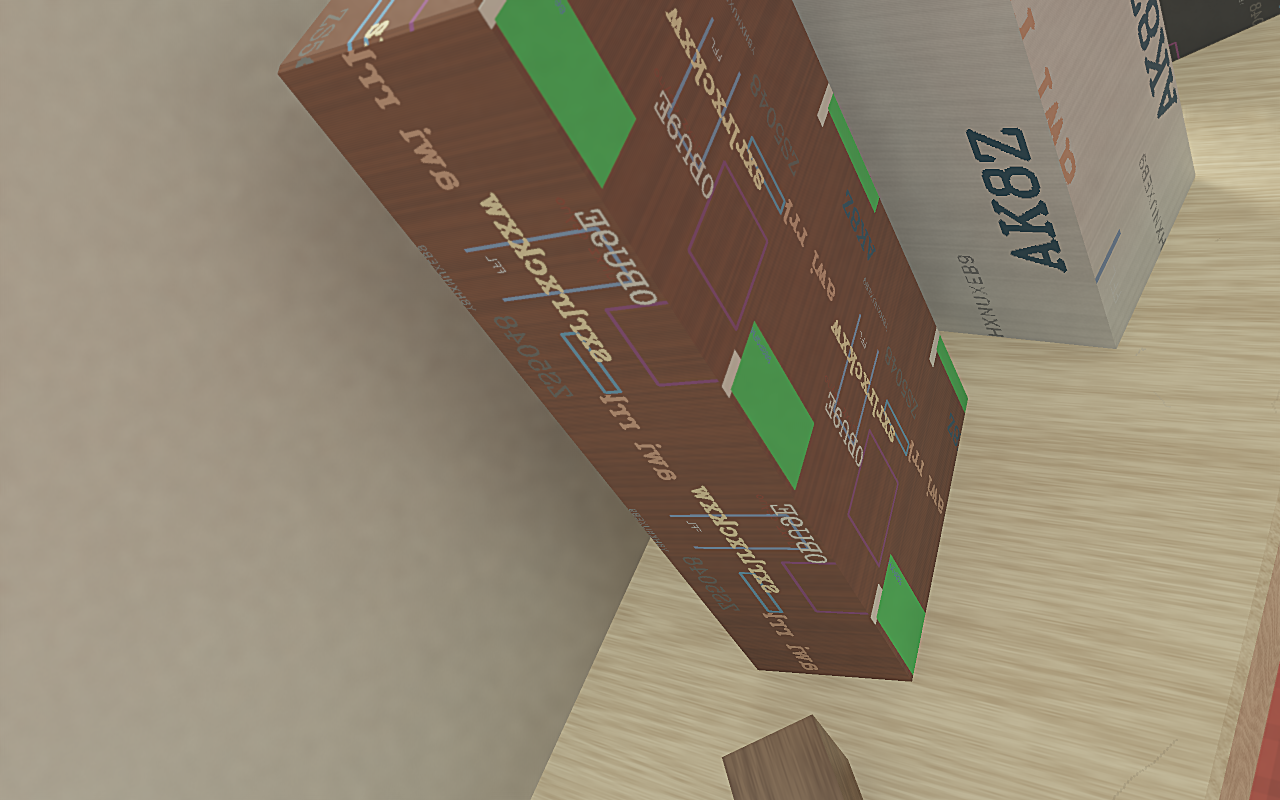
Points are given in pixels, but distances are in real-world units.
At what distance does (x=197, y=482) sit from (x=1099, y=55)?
217 mm

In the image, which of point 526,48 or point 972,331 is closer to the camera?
point 526,48

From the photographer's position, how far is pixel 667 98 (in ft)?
0.628

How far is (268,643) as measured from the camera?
23.3cm

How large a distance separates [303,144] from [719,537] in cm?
11.7

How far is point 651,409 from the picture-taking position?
21.3cm

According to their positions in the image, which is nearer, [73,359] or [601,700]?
[73,359]

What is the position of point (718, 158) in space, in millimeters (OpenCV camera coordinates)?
(14, -42, 205)

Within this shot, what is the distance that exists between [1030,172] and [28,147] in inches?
8.09

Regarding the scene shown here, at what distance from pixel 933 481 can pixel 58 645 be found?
0.635 feet

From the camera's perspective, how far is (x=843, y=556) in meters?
0.239

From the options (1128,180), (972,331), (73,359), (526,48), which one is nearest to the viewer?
(526,48)

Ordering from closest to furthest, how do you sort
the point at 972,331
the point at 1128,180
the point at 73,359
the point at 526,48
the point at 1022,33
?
the point at 526,48
the point at 73,359
the point at 1022,33
the point at 1128,180
the point at 972,331

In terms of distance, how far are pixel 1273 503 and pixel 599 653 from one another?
16.8 centimetres

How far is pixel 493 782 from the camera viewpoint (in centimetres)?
28.6

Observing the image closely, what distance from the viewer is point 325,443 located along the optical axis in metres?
0.244

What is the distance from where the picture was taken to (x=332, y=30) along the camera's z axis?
17.3cm

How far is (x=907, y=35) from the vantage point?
25.6cm

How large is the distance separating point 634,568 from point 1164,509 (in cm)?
13.9

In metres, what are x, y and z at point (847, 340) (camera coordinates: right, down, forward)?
(0.044, -0.013, 0.248)

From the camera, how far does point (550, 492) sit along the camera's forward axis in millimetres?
301

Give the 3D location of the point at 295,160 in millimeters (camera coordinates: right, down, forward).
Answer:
(-70, -48, 237)
